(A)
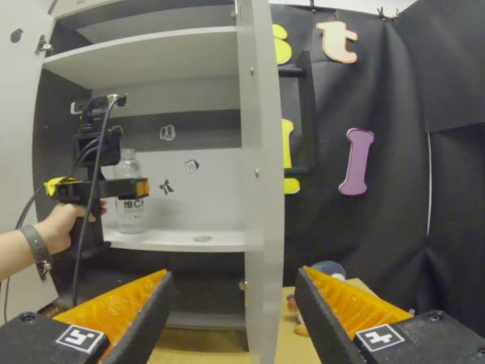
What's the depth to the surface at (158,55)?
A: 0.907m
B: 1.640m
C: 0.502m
C

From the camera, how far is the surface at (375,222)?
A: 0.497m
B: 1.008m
B

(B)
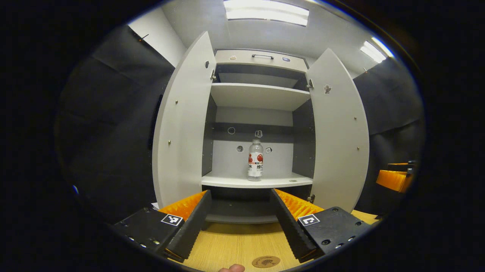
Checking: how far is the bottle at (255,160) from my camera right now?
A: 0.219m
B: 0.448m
B

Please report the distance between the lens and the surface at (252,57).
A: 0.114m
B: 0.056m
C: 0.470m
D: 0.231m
C

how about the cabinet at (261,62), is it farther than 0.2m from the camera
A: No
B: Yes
B

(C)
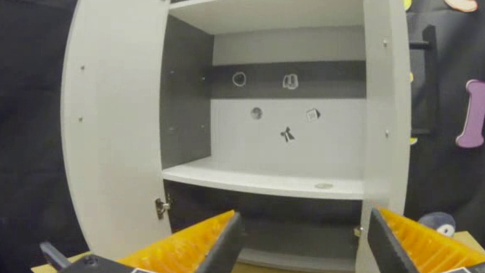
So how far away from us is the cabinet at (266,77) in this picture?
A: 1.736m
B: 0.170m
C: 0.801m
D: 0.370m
C

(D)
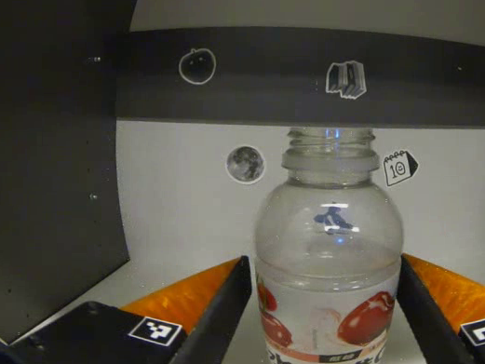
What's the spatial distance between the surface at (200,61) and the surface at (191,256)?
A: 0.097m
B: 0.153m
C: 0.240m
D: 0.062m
C

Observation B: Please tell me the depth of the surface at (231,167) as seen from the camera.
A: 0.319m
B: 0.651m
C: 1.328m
B

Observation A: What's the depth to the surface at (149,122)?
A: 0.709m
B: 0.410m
A

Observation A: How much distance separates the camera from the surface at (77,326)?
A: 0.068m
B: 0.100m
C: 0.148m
A

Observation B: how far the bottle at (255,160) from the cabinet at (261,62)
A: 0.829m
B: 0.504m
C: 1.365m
B

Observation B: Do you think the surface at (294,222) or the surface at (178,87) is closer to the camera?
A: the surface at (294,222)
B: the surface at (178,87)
A

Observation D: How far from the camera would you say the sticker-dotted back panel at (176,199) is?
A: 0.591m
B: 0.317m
B

